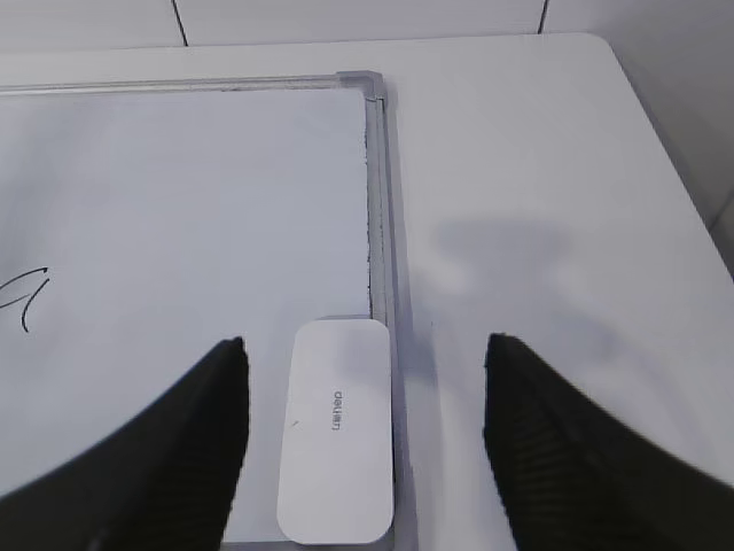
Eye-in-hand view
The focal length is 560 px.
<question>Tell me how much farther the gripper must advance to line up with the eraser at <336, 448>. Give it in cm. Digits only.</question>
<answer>13.8</answer>
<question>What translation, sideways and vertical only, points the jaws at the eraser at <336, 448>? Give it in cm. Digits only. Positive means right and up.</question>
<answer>[-1.3, -15.1]</answer>
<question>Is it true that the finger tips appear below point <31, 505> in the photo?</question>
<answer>no</answer>
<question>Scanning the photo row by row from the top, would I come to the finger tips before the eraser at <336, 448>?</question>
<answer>yes</answer>
